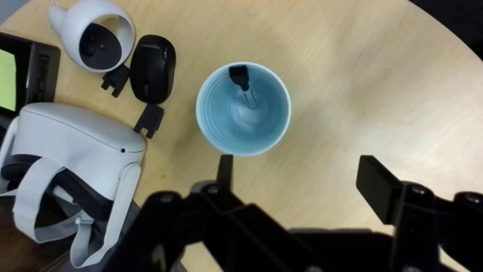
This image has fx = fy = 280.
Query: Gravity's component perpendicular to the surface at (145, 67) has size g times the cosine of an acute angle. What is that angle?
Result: 11°
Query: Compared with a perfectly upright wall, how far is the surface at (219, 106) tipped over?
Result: 5°
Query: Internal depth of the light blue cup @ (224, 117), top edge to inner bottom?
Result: 116 mm
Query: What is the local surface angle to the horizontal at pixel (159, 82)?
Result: 22°
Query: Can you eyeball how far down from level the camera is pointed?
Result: 80°
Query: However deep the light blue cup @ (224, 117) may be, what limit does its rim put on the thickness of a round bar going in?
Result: 88 mm
